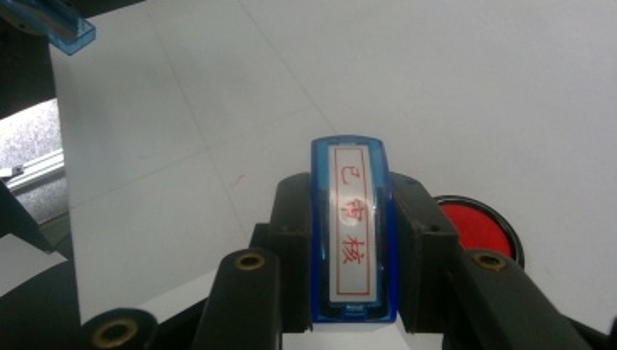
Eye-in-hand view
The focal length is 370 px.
closest to lens, the point at x=486, y=185 or the point at x=311, y=111	the point at x=486, y=185
straight-line distance the point at x=21, y=199 to the point at x=486, y=185	136.2 centimeters
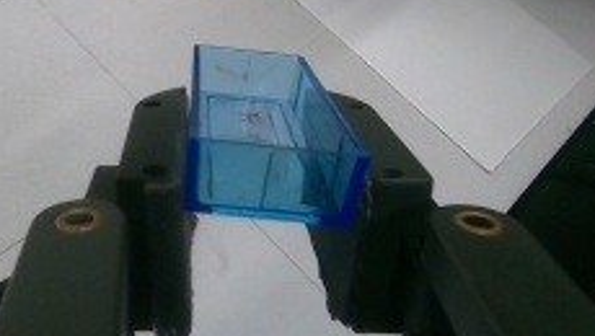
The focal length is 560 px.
closest to lens, the point at x=177, y=143 or the point at x=45, y=290	the point at x=45, y=290
straight-line distance the point at x=360, y=184 to the point at x=177, y=143	3.1 centimeters
